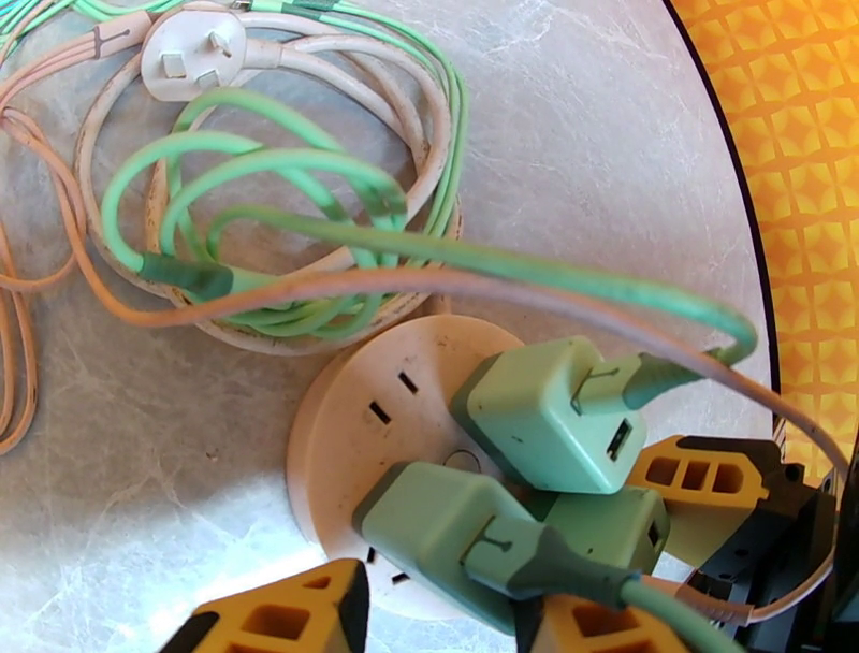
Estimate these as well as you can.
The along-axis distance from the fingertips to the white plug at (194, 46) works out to 62 mm.
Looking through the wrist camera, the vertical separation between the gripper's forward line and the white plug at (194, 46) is 118 mm up.
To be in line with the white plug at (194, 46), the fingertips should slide 69 mm to the left.
